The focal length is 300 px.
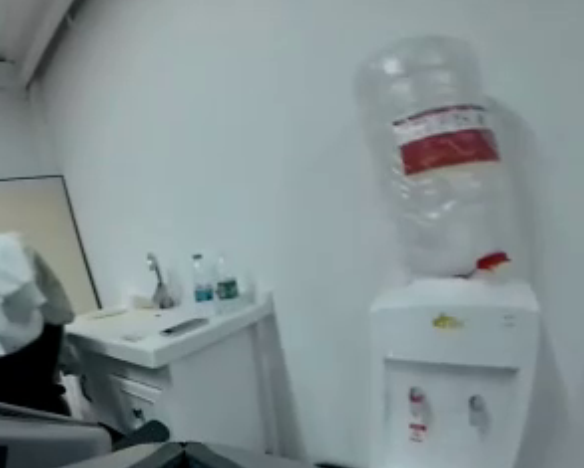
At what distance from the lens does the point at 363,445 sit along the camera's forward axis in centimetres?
82.4

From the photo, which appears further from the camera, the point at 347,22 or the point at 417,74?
the point at 347,22

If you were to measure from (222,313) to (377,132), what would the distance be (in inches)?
24.51

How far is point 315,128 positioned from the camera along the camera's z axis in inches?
33.24

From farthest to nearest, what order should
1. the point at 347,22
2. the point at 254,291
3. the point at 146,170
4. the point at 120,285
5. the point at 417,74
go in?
1. the point at 120,285
2. the point at 146,170
3. the point at 254,291
4. the point at 347,22
5. the point at 417,74

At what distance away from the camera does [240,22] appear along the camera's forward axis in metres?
0.91

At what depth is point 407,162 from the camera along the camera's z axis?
55.5 centimetres

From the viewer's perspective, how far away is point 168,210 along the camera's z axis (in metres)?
1.12

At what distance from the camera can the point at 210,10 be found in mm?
945

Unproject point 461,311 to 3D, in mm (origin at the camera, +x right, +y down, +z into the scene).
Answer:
(285, 117, 494)

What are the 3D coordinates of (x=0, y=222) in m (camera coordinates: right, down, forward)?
(-1.495, -0.133, 1.113)

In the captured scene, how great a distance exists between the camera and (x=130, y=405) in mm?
712

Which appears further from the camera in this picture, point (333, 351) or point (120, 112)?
point (120, 112)

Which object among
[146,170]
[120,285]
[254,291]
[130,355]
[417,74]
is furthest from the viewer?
[120,285]

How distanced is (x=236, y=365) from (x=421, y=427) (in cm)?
55.1

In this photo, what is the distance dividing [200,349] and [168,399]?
0.16 meters

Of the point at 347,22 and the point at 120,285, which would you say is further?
the point at 120,285

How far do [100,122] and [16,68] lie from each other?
1.10m

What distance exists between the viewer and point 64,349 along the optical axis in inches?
31.71

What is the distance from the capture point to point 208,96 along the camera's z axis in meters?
0.99

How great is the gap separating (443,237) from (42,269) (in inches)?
36.79

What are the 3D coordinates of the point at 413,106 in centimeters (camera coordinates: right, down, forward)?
(21.7, -22.1, 53.8)

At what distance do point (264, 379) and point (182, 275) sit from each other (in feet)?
1.67
